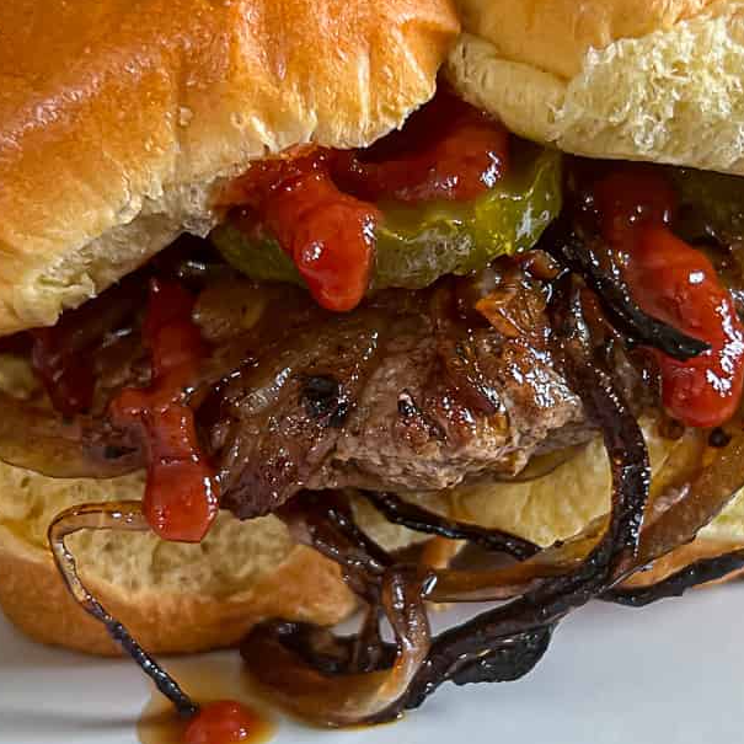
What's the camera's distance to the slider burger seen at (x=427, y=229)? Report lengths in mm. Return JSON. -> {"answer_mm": 241}
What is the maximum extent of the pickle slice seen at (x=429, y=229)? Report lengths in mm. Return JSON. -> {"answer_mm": 35}
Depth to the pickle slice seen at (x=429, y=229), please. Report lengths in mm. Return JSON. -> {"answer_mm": 241}
